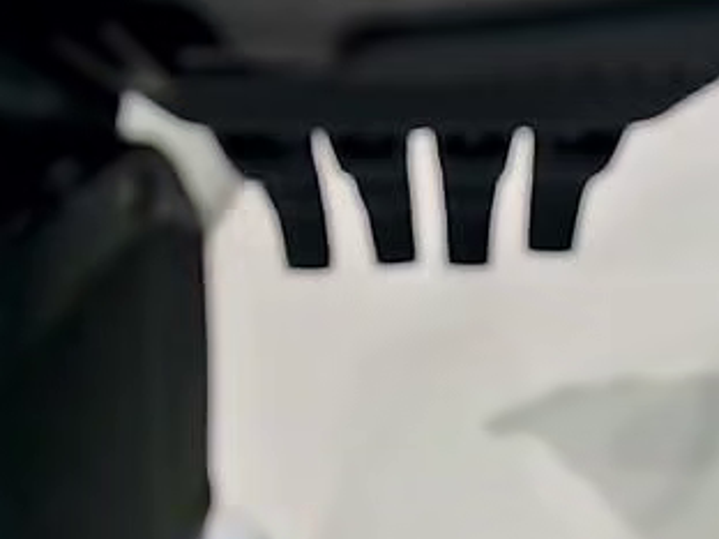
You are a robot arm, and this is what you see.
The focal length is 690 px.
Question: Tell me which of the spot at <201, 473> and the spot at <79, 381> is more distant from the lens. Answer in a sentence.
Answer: Of the spot at <201, 473> and the spot at <79, 381>, the one sitting further away is the spot at <201, 473>.

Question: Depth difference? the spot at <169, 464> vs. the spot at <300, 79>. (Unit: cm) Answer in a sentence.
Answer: The camera's distance to the spot at <169, 464> is greater than its distance to the spot at <300, 79> by 2.4 cm.

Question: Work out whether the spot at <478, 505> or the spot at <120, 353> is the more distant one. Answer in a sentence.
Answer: Measured from the camera, the farther of the spot at <478, 505> and the spot at <120, 353> is the spot at <478, 505>.

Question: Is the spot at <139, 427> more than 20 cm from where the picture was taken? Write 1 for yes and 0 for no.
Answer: 0

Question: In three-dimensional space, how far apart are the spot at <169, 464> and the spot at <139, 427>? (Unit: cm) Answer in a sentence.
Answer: A string stretched from the spot at <169, 464> to the spot at <139, 427> would measure 0.8 cm.

